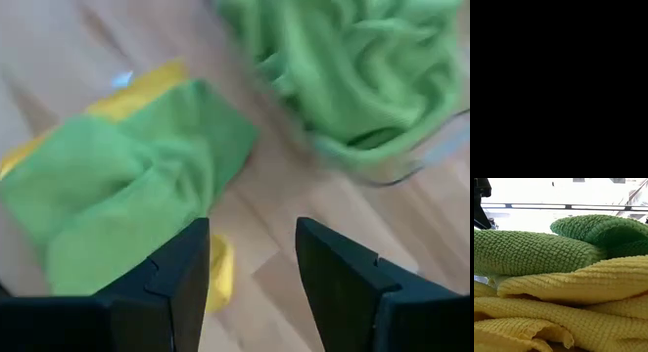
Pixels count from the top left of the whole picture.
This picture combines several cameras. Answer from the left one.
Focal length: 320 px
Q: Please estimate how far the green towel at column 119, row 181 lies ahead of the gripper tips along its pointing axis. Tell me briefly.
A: Roughly 151 millimeters ahead of the tips.
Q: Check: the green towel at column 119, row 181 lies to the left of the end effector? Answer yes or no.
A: Yes
